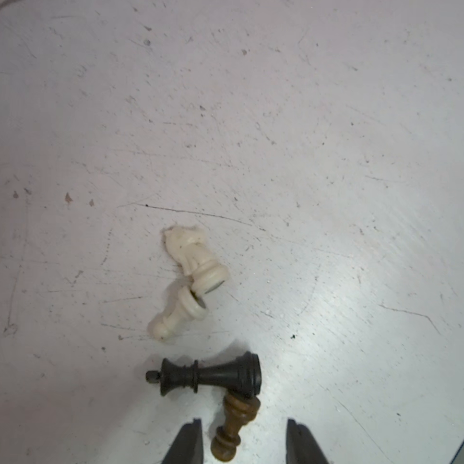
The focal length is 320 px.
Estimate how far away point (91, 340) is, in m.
0.136
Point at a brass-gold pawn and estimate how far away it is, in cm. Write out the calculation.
Location: (241, 408)
Endpoints: (224, 461), (243, 397)
Size in pixels = √((243 − 224)² + (461 − 397)²) = 67 px
Physical size ≈ 2.8 cm
Depth = focal length × physical size / size in pixels = 320 × 2.8 / 67 = 13.4 cm
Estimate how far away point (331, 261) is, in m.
0.157
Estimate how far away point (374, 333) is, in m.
0.160
